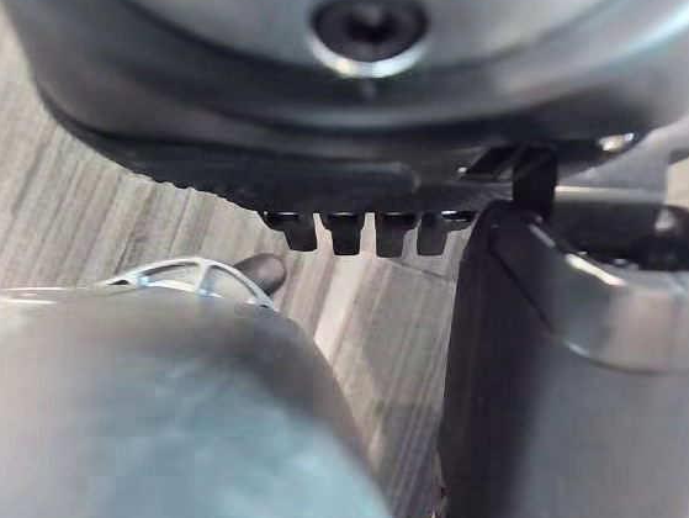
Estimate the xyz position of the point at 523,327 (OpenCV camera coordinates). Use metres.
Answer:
(0.025, 0.010, 0.049)

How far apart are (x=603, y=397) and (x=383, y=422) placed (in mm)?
606

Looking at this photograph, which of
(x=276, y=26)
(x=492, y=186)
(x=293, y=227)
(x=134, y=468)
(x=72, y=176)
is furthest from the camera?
(x=72, y=176)

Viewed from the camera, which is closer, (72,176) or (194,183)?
(194,183)

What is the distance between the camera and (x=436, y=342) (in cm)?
59.7

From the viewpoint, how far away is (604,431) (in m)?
0.042

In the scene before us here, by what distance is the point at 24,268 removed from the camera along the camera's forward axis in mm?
518

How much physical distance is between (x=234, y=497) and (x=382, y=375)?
0.516m

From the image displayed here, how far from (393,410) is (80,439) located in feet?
1.819

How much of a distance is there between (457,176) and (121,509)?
0.316 ft

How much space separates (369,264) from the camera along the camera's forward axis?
0.578m

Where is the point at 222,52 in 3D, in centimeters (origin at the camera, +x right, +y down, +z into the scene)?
(-1.4, -2.4, 4.5)

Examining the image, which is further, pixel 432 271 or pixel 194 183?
pixel 432 271

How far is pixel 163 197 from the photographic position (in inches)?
21.13

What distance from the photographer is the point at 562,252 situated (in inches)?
1.74

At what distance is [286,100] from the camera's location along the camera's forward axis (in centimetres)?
4.9

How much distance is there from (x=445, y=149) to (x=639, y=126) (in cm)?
2.5

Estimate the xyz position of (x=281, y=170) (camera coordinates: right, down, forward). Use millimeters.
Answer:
(-10, -15, 63)

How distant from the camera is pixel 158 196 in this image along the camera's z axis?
536 millimetres

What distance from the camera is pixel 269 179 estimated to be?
0.069 metres

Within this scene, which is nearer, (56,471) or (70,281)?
(56,471)

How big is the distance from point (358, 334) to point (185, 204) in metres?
0.318

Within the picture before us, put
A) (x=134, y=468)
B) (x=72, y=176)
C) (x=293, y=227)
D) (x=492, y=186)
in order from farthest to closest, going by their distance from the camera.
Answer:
(x=72, y=176)
(x=293, y=227)
(x=134, y=468)
(x=492, y=186)
